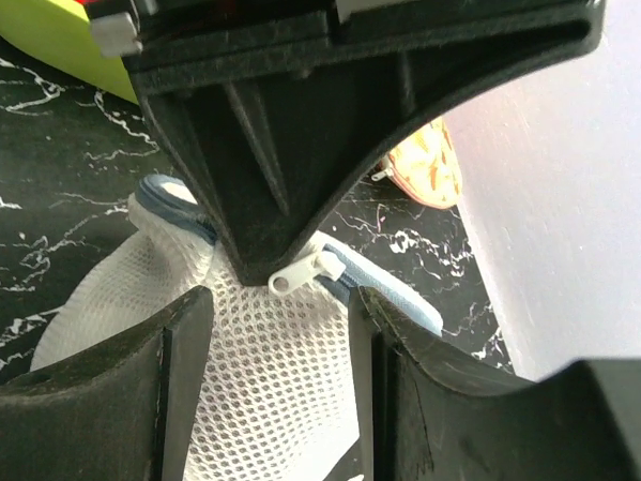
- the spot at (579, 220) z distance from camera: 608 millimetres
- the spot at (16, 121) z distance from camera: 275 millimetres
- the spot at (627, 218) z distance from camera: 575 millimetres
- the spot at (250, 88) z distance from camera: 110 millimetres
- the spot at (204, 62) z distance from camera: 97 millimetres
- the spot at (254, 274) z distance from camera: 152 millimetres
